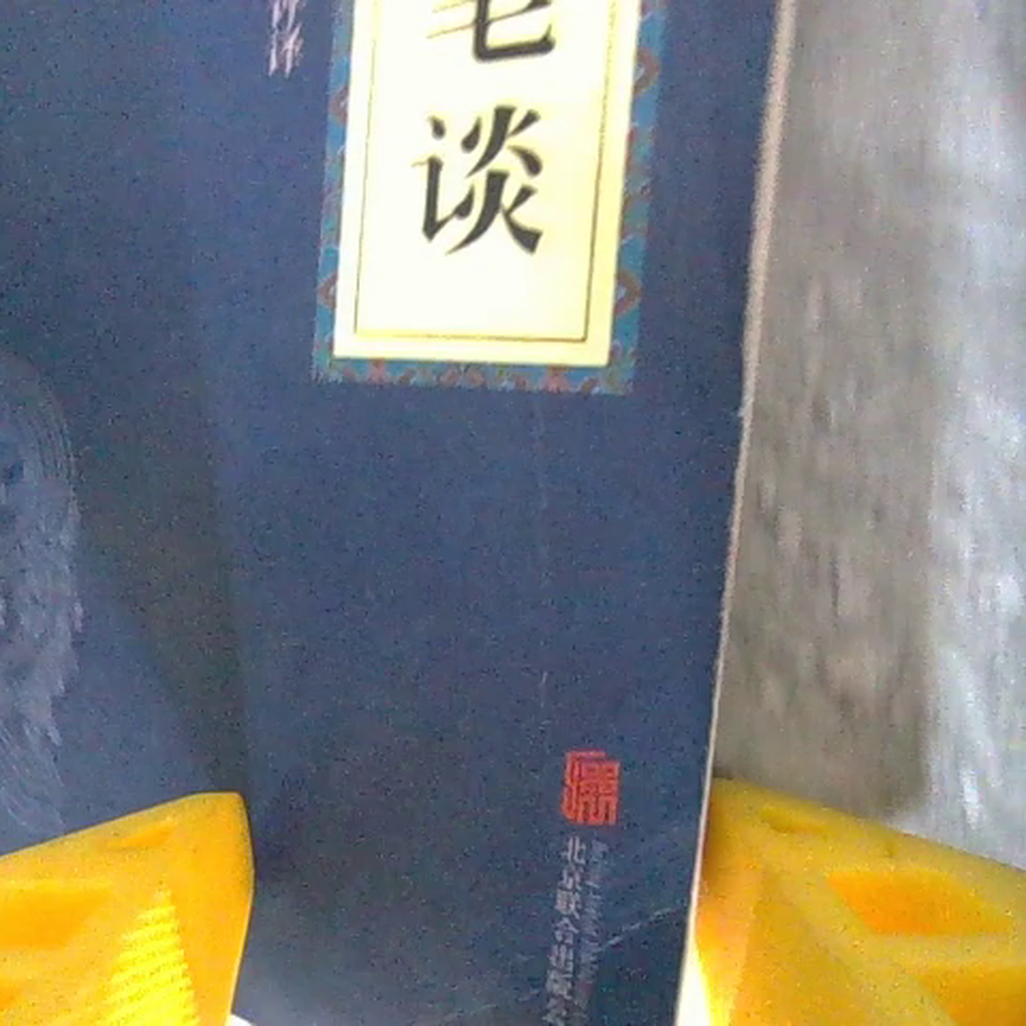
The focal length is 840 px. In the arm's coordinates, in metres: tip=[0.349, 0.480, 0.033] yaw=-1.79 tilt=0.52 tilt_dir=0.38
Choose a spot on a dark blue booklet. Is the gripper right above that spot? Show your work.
Dark blue booklet: pixel (304, 330)
Where the gripper would land: (465, 830)
Offset right in the image ~ -0.013 m
Offset up in the image ~ 0.055 m
Image right, in the arm's axes = (cos(yaw), sin(yaw)) = (cos(-1.79), sin(-1.79)) = (-0.217, -0.976)
Image up, in the arm's axes = (-sin(yaw), cos(yaw)) = (0.976, -0.217)
Move = offset right * image right + offset up * image up = -0.013 * (-0.217, -0.976) + 0.055 * (0.976, -0.217) = (0.057, 0.001) m
Goal = tip + move = (0.349, 0.480) + (0.057, 0.001) = (0.406, 0.481) m
Length of the move = sqrt(0.057**2 + 0.001**2) = 0.057 m
Lined up (within 0.02 m)? 0.057 >= 0.02, so no
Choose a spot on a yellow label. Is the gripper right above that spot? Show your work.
Yellow label: pixel (488, 105)
Where the gripper would land: (465, 830)
Offset right in the image ~ 0.008 m
Offset up in the image ~ 0.075 m
Image right, in the arm's axes = (cos(yaw), sin(yaw)) = (cos(-1.79), sin(-1.79)) = (-0.217, -0.976)
Image up, in the arm's axes = (-sin(yaw), cos(yaw)) = (0.976, -0.217)
Move = offset right * image right + offset up * image up = 0.008 * (-0.217, -0.976) + 0.075 * (0.976, -0.217) = (0.071, -0.024) m
Goal = tip + move = (0.349, 0.480) + (0.071, -0.024) = (0.420, 0.456) m
Length of the move = sqrt(0.071**2 + (-0.024)**2) = 0.075 m
Lined up (within 0.02 m)? 0.075 >= 0.02, so no
